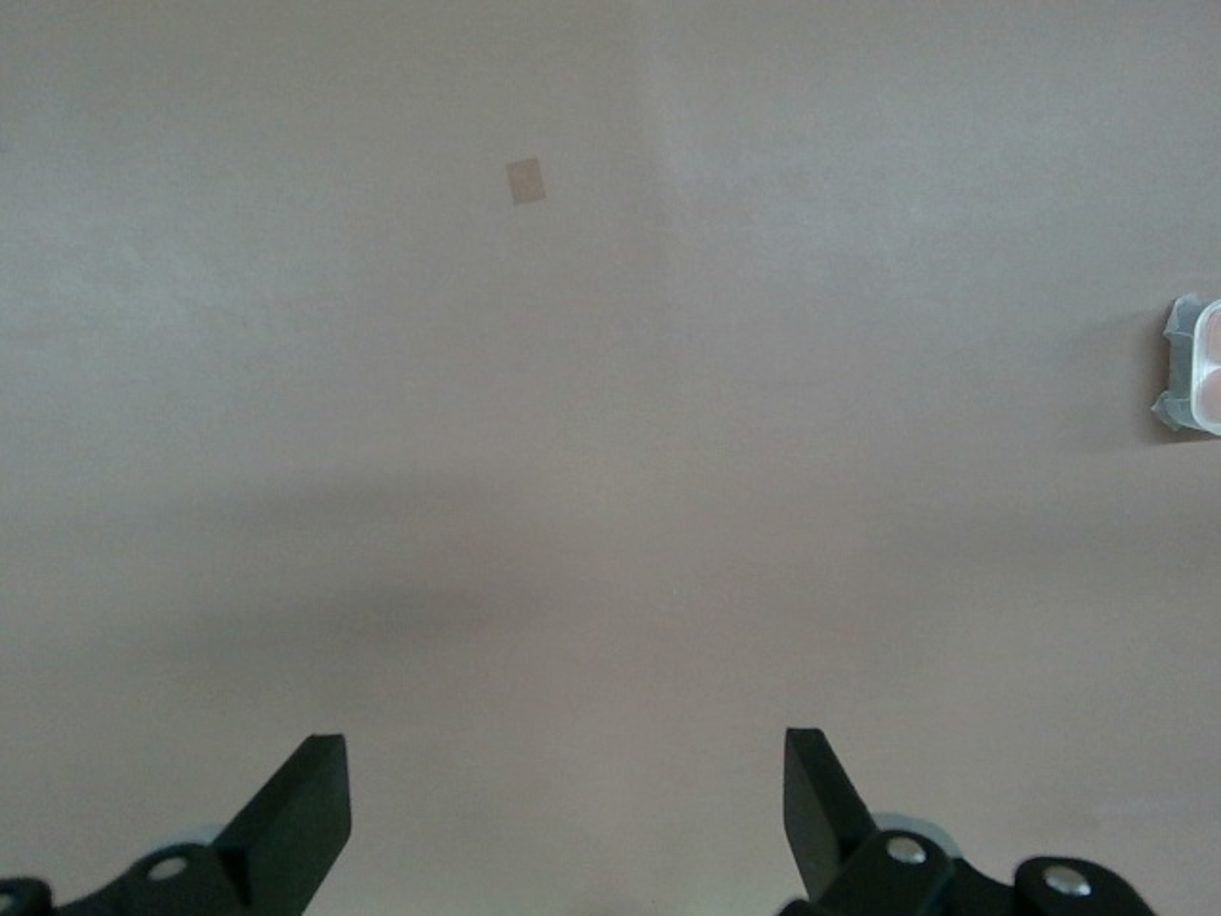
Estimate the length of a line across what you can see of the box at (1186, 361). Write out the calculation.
True size ~ 10.0 cm
Edges: (1186, 296), (1186, 430)
Size in the image = 430 - 296 = 134 px
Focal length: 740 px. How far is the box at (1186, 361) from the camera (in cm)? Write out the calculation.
Depth = focal length * true size / size in the image = 740 * 10.0 / 134 = 55.2 cm
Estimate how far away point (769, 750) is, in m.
0.616
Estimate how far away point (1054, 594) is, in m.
0.597
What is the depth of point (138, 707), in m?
0.600
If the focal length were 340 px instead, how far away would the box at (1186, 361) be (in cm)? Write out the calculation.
Depth = focal length * true size / size in the image = 340 * 10.0 / 134 = 25.4 cm
